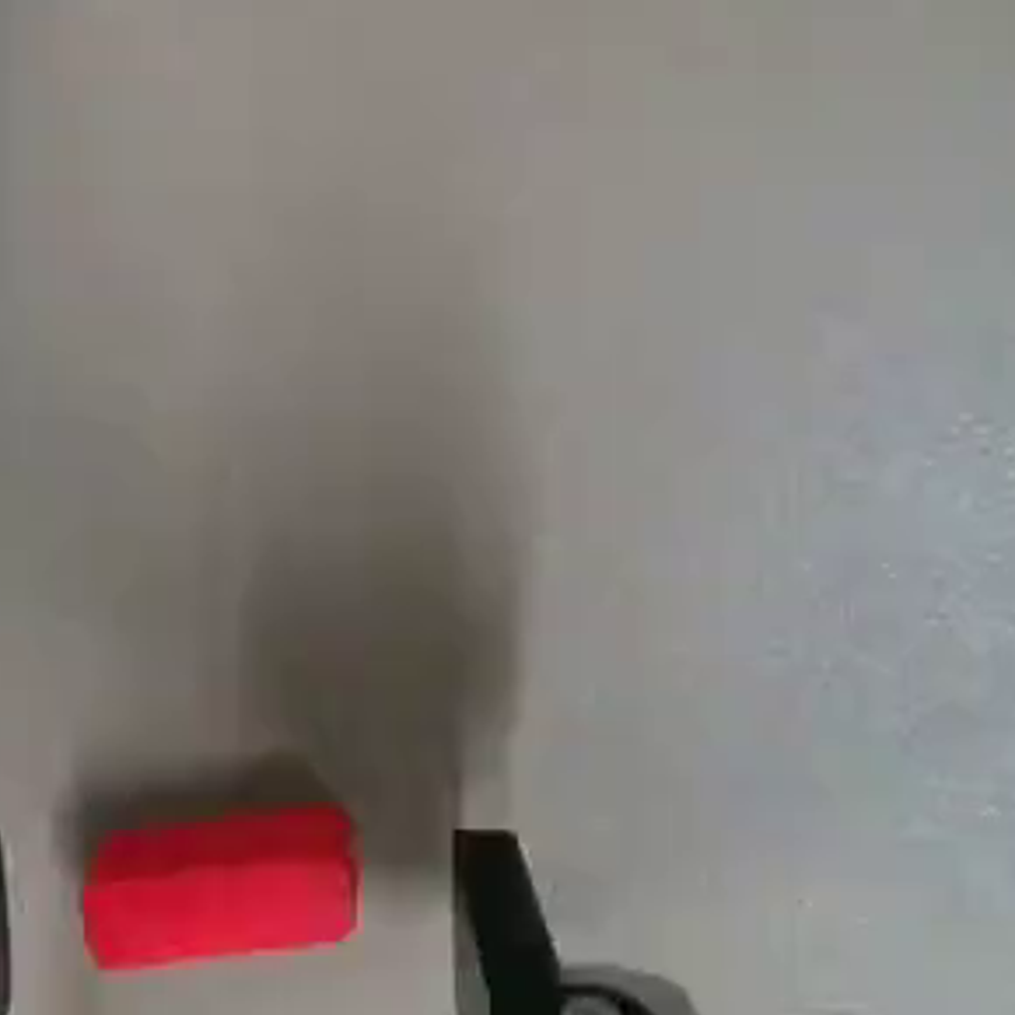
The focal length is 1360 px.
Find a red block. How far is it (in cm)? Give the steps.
Pixel: (232, 883)
Edge pixels: (85, 904), (359, 869)
Span in pixels = √((359 - 85)² + (904 - 869)²) = 276 px
True span ≈ 3.2 cm
Depth = focal length × true span / span in pixels = 1360 × 3.2 / 276 = 15.8 cm
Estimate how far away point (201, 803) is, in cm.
16.5
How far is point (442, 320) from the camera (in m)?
0.15
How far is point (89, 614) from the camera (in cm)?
16.0
